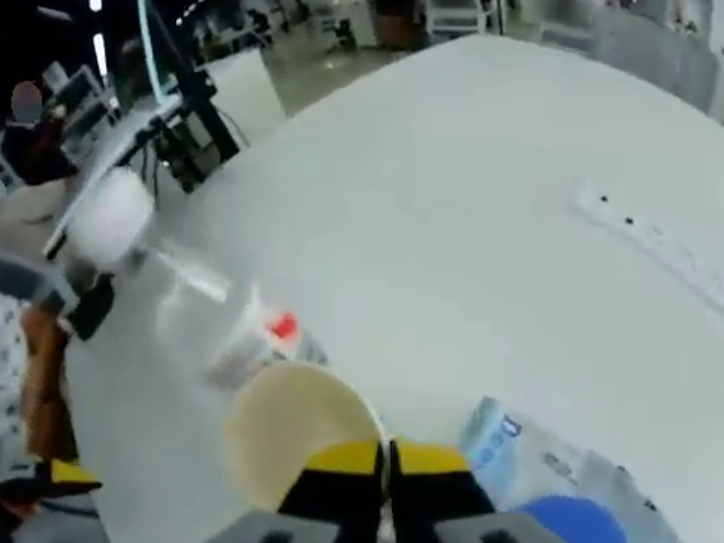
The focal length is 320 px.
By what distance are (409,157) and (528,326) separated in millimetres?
224

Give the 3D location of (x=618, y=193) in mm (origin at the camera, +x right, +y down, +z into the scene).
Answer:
(255, -87, 232)

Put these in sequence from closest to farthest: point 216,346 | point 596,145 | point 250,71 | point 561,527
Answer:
point 561,527
point 216,346
point 596,145
point 250,71

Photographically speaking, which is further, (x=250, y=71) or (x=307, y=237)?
(x=250, y=71)

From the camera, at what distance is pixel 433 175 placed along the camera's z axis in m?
0.30

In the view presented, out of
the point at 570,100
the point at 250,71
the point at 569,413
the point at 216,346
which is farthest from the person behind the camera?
the point at 250,71

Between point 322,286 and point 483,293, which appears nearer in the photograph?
point 483,293

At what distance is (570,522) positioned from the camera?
0.10 m

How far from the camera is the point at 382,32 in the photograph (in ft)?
9.24

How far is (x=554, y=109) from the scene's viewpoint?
0.34m

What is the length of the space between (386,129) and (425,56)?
0.36 m

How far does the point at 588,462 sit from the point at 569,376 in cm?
6.0

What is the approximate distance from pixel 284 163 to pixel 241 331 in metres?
0.33

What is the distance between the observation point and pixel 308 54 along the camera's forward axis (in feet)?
12.48

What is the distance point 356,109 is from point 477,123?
0.19m

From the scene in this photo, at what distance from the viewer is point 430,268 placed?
0.778 feet

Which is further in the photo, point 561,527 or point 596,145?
point 596,145

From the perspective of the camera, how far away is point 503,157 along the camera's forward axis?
29.5cm

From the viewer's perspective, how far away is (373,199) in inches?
11.83

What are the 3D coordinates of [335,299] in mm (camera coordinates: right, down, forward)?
(-20, 22, 243)

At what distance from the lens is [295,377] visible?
0.360 ft

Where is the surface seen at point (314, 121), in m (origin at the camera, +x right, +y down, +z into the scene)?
(-0.076, -0.237, 0.451)

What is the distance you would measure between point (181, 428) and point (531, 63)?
2.575ft
